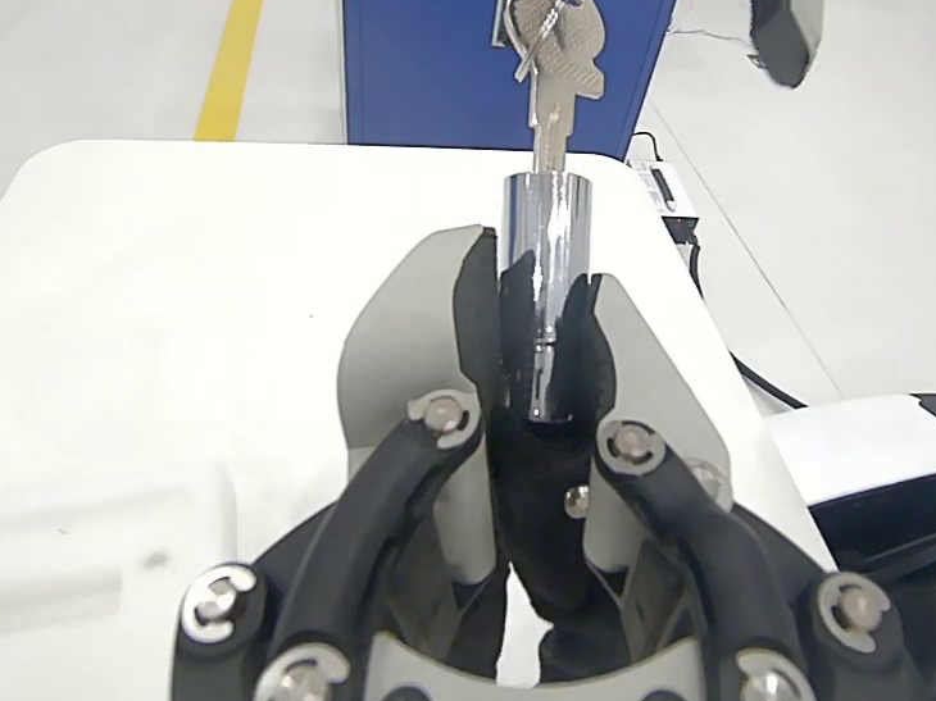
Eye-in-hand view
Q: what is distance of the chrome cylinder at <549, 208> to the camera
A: about 0.12 metres
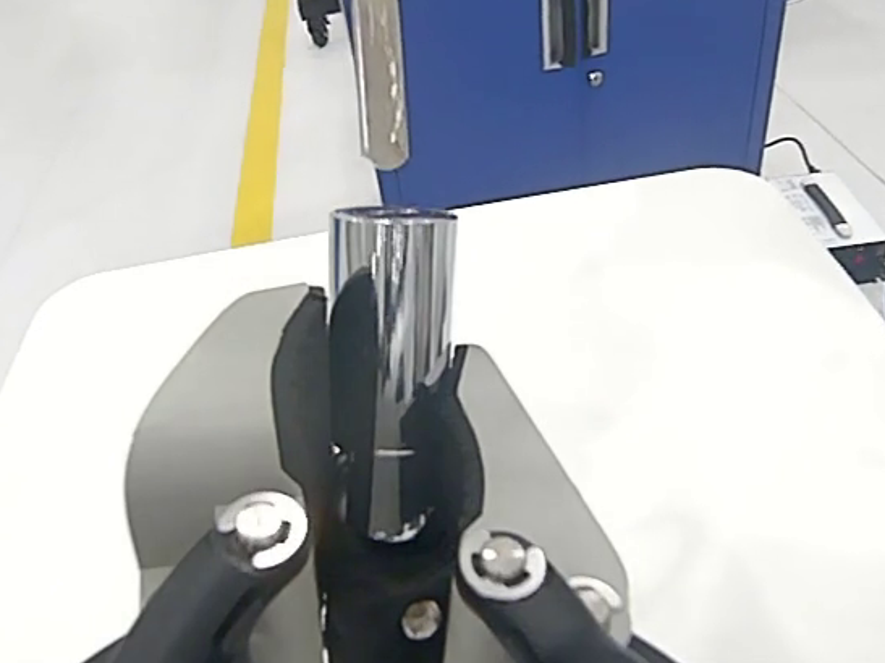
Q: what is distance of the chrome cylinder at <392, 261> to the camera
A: about 0.12 metres
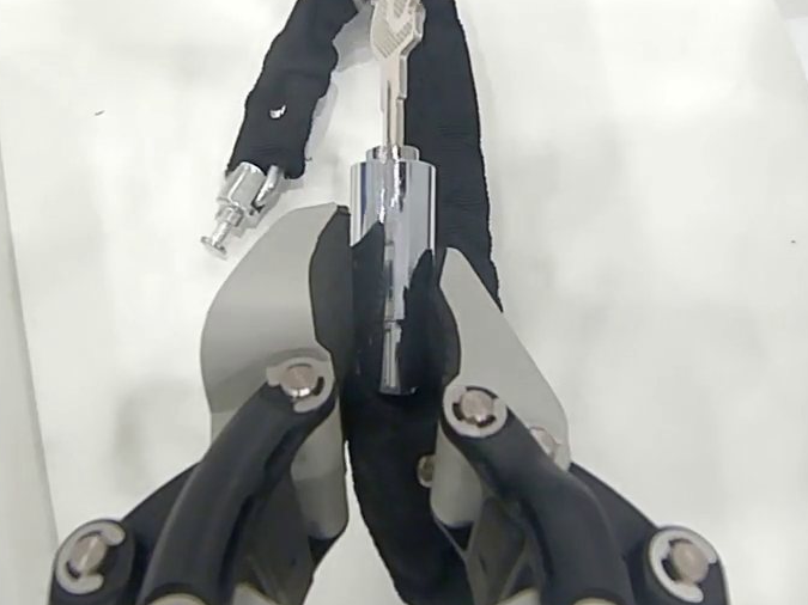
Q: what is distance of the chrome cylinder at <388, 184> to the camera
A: about 0.12 metres
